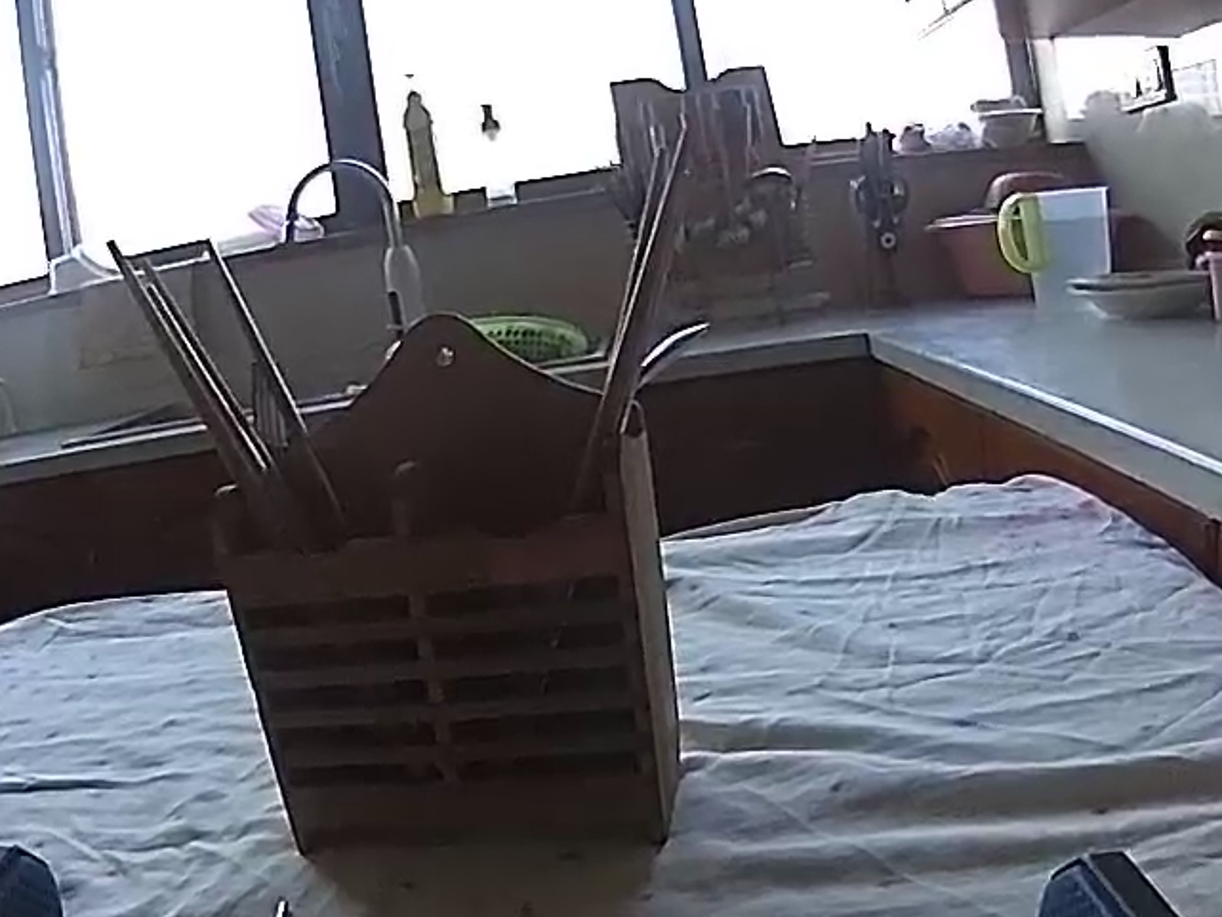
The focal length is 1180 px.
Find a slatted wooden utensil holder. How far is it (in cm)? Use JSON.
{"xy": [469, 672], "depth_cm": 39.1}
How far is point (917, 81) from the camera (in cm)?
206.1
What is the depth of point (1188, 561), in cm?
57.2
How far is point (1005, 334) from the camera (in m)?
1.215
